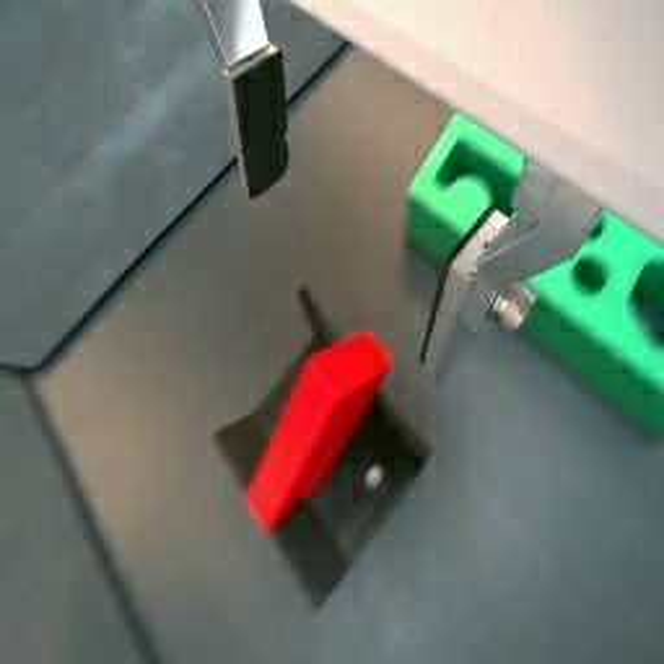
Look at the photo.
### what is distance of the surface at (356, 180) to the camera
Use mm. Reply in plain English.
Close to 390 millimetres.

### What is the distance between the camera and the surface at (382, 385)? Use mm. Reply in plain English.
Roughly 335 millimetres from the viewpoint.

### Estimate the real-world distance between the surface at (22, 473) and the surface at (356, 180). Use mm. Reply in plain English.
My estimate is 350 millimetres.

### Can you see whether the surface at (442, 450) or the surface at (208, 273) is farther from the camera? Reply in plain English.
Probably the surface at (208, 273).

